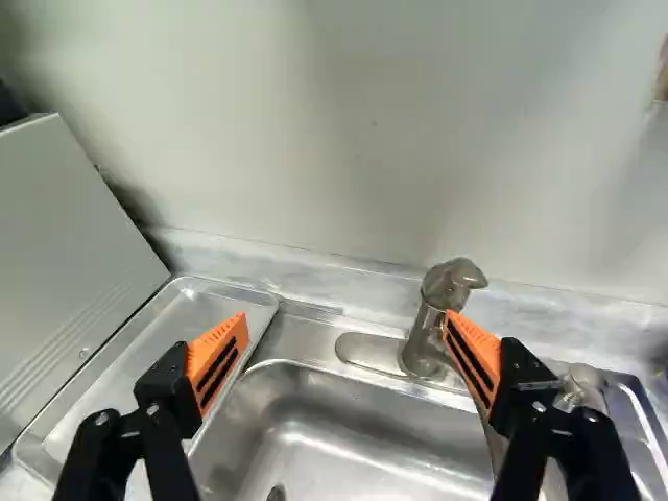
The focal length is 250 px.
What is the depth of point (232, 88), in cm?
28.6
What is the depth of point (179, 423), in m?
0.110
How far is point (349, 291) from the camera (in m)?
0.443
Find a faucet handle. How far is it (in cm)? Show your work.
Pixel: (449, 282)
Edge pixels: (435, 266), (466, 300)
Apparent size = sqrt((466 - 435)^2 + (300 - 266)^2) = 46 px
Physical size: about 4.6 cm
Depth = focal length * physical size / apparent size = 250 * 4.6 / 46 = 25.0 cm
